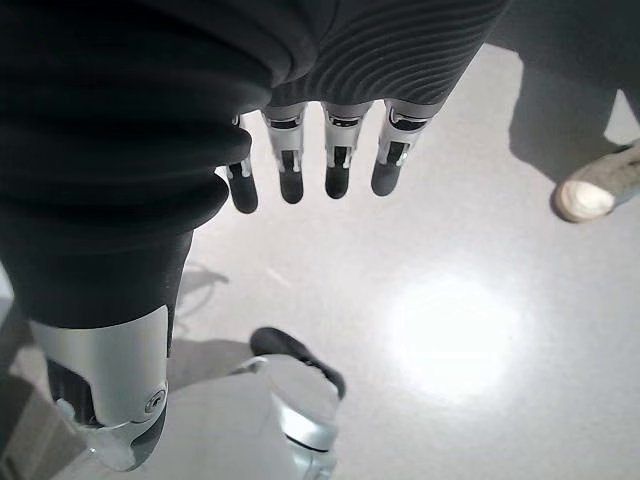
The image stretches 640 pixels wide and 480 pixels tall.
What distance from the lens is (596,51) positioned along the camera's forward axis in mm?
672

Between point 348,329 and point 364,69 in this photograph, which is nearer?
point 364,69

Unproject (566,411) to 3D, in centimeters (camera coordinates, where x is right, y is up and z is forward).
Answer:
(43.8, -29.4, 53.9)

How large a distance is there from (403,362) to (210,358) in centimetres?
36.3

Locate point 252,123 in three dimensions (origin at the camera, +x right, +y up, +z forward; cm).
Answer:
(-14.2, 26.7, 68.7)

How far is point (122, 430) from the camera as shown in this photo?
0.070m

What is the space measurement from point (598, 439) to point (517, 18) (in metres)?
0.868

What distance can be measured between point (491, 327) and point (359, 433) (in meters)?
0.308

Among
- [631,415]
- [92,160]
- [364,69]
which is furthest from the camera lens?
[631,415]

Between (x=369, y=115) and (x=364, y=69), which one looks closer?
(x=364, y=69)

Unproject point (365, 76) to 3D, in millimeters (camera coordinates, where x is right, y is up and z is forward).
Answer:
(12, 39, 72)

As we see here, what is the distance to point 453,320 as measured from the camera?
0.578 m

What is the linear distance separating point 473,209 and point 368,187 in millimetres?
213

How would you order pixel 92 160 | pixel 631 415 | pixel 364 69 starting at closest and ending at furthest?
pixel 92 160
pixel 364 69
pixel 631 415

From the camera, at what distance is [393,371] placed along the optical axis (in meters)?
0.565

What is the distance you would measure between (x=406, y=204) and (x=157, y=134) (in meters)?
0.623

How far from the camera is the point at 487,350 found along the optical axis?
56.5cm

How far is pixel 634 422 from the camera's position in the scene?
1.740 ft

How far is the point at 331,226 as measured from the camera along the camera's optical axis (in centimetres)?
62.8

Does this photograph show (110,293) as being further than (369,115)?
No

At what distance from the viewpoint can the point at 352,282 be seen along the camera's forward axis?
60.2 cm

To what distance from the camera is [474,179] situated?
0.631m

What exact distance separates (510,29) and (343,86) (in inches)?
34.43
